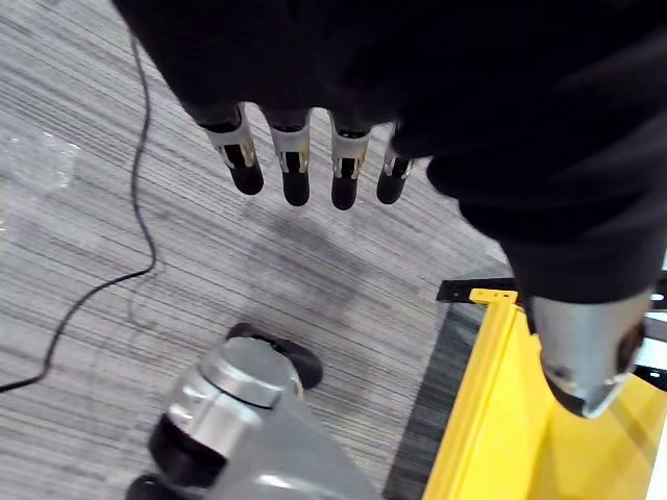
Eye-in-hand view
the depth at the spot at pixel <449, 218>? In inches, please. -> 25.5 inches.
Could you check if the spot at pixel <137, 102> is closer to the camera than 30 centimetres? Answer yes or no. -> No.
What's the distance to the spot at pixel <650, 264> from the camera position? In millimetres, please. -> 92 millimetres.
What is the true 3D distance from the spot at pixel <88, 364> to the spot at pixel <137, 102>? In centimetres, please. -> 41.8 centimetres.
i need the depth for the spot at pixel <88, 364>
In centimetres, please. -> 51.5 centimetres.
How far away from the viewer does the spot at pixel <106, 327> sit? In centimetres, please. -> 52.0 centimetres.
